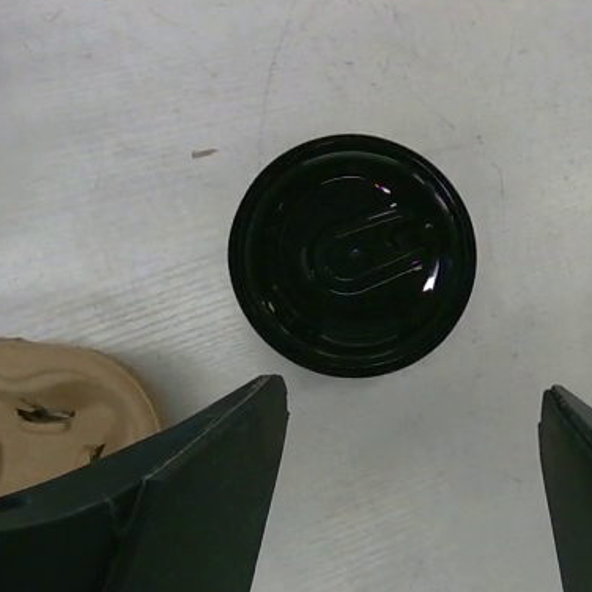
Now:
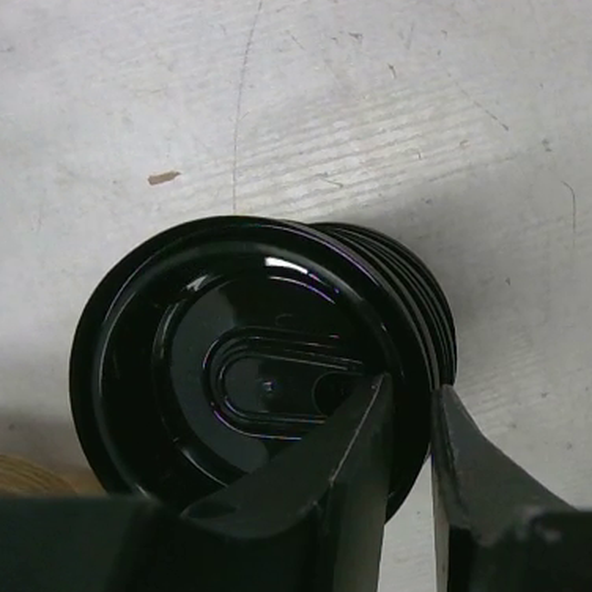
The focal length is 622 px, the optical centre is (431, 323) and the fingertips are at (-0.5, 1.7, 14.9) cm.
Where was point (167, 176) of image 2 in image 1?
[207, 152]
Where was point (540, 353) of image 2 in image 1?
[488, 283]
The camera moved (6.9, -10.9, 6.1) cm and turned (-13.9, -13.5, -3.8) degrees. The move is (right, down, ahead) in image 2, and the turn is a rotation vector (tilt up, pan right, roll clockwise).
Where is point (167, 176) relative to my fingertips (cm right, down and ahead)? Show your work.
Same point in image 1: (207, 152)
Lens distortion: small
Corrected for the turn = (207, 152) rotated by (13.9, 13.5, 3.8) degrees = (366, -22)
Parallax in x = 366 - 167 = 199 px
Pixels from centre = 366 - 431 = -65 px
Depth = (focal length * move right - pixels from centre * move ahead) / parallax = (622 * 6.9 - (-65) * 6.1) / 199 = (4291.8 - (-396.5)) / 199 = 4688.3 / 199 = 23.6 cm
Right of the camera = (x - centre x) * depth / focal length = (167 - 431) * 23.6 / 622 = -10.0 cm
Down from the camera = (y - centre y) * depth / focal length = (176 - 323) * 23.6 / 622 = -5.6 cm
From the fingertips = (right, down, depth) - fingertips = (-10.0, -5.6, 23.6) - (-0.5, 1.7, 14.9) = (-9.5, -7.3, 8.7) cm
Between the fingers? no
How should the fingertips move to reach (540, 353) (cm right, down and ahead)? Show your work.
Same point in image 1: (488, 283)
Lens distortion: small
Corrected for the turn = (488, 283) rotated by (13.9, 13.5, 3.8) degrees = (657, 128)
Parallax in y = 128 - 353 = -225 px
Pixels from centre = 128 - 323 = -195 px
Depth = (focal length * move down - pixels from centre * move ahead) / parallax = (622 * (-10.9) - (-195) * 6.1) / (-225) = (-6779.8 - (-1189.5)) / (-225) = -5590.3 / (-225) = 24.8 cm
Right of the camera = (x - centre x) * depth / focal length = (540 - 431) * 24.8 / 622 = 4.3 cm
Down from the camera = (y - centre y) * depth / focal length = (353 - 323) * 24.8 / 622 = 1.2 cm
From the fingertips = (right, down, depth) - fingertips = (4.3, 1.2, 24.8) - (-0.5, 1.7, 14.9) = (4.8, -0.5, 9.9) cm
Between the fingers? no
